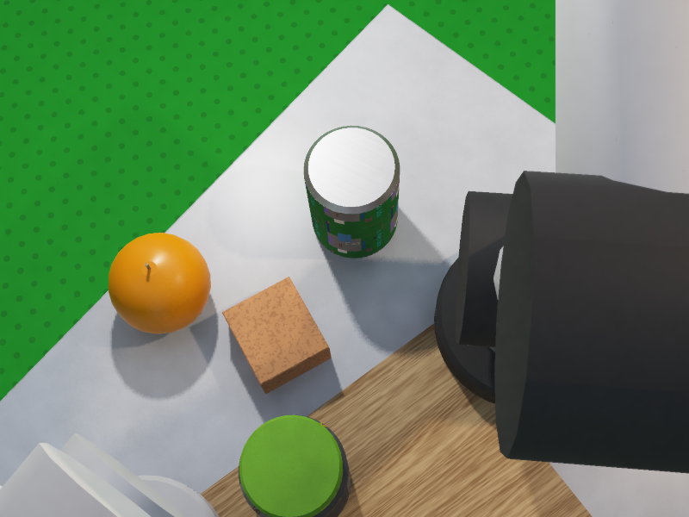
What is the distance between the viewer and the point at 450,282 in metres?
0.768

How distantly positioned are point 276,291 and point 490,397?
0.191 m

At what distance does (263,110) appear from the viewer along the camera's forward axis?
1595 millimetres

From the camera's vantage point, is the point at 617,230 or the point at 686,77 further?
the point at 686,77

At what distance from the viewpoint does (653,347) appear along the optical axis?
307mm

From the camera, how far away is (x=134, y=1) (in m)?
1.674

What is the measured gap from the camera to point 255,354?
75.2 cm

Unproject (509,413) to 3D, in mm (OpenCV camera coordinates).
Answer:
(60, 57, 348)

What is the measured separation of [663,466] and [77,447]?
0.341 metres

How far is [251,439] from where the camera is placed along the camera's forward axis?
25.97 inches

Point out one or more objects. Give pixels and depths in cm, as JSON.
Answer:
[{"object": "box", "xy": [277, 334], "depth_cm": 75.7}, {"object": "jar", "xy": [294, 470], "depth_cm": 65.2}, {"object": "can", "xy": [352, 190], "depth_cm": 71.7}]

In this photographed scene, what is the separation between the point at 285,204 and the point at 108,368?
205mm

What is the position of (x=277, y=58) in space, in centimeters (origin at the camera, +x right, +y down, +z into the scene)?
(-11.4, -34.3, 162.7)

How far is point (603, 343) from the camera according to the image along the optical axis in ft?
1.009

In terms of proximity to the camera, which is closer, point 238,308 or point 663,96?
point 663,96

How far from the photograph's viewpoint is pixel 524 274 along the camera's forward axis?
0.331 meters

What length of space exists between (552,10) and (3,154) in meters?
0.964

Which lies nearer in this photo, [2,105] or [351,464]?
[351,464]
